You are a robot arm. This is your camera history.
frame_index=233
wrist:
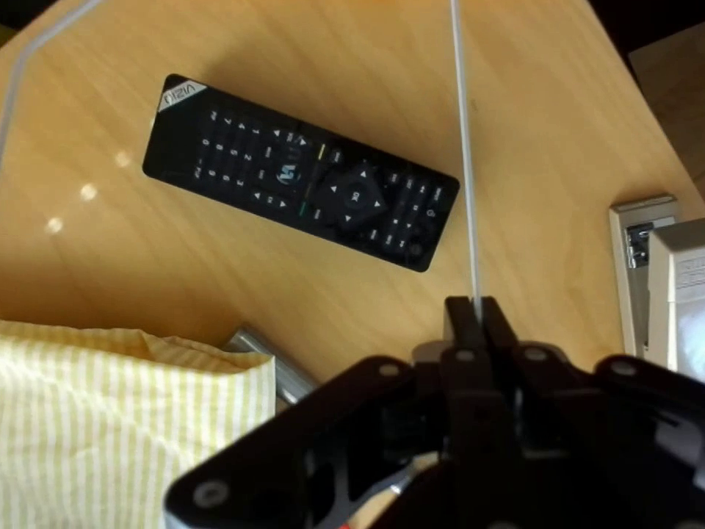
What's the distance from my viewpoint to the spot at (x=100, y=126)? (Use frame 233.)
Around 31.7 centimetres
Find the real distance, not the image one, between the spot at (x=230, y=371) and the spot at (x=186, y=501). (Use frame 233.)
Around 22.0 centimetres
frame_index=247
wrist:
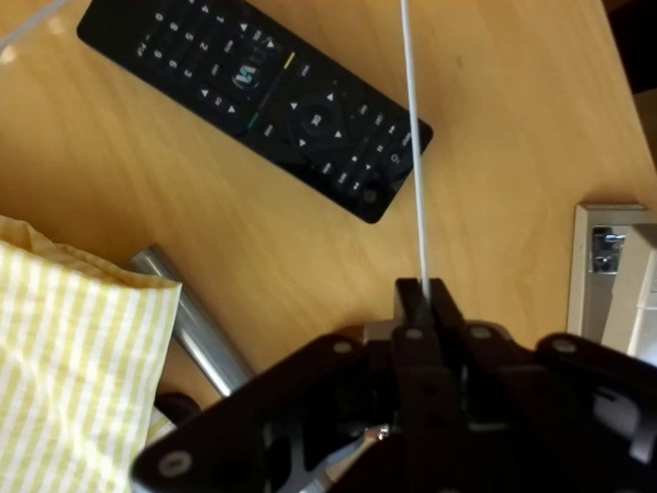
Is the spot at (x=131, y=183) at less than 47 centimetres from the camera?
Yep
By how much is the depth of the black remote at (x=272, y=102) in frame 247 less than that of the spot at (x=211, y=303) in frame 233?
9.4 centimetres
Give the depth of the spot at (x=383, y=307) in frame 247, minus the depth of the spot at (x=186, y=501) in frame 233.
19.3 centimetres
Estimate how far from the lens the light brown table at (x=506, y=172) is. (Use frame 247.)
Around 27.2 centimetres
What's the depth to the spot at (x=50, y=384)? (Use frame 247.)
Around 24.7 centimetres
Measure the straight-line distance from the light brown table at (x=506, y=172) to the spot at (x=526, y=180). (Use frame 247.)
Around 1.2 centimetres
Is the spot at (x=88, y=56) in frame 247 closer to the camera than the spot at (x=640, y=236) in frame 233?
Yep
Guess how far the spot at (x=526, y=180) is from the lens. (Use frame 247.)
Around 27.3 centimetres
